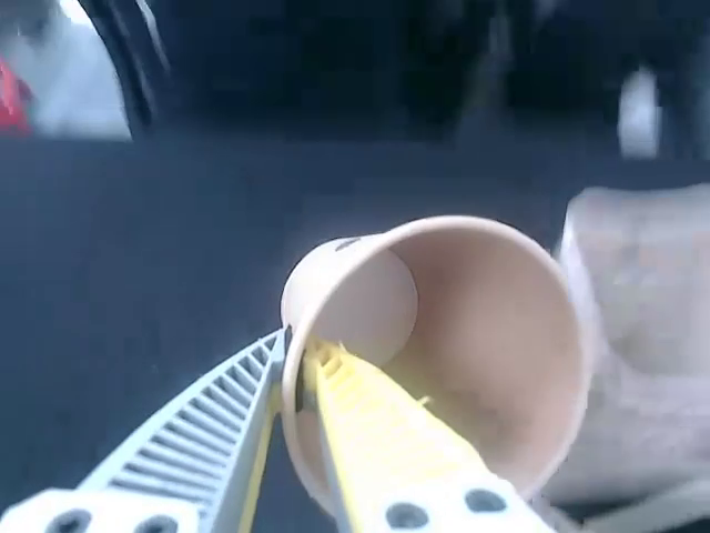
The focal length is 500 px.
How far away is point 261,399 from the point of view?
0.104 m

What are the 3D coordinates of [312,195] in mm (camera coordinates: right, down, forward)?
(-27, -56, 437)

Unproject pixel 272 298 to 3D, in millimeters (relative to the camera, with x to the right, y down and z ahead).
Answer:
(-54, 29, 383)

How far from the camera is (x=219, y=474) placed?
83 millimetres

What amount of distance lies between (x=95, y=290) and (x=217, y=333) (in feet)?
0.361

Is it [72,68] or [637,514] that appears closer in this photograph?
[637,514]

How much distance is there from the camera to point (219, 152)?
474 millimetres

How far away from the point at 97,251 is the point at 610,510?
0.409 m

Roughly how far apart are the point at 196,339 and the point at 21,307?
0.477 ft

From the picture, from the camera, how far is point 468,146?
45.5 cm

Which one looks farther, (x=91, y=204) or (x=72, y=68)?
(x=72, y=68)

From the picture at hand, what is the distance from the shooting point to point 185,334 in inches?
14.60

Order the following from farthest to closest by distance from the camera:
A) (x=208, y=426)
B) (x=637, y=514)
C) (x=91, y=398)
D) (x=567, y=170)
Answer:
(x=567, y=170) > (x=91, y=398) > (x=637, y=514) > (x=208, y=426)

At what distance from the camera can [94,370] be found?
35.8cm

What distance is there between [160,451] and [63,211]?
1.401ft

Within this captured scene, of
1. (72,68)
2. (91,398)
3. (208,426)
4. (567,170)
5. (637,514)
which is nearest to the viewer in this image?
(208,426)

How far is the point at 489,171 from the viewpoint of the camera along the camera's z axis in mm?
438

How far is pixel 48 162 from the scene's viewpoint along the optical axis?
481mm

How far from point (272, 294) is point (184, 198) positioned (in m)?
0.133

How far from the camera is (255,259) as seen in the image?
1.326ft

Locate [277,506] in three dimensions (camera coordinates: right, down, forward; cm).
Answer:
(-3.9, 14.8, 30.4)

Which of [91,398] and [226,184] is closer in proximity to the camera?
[91,398]
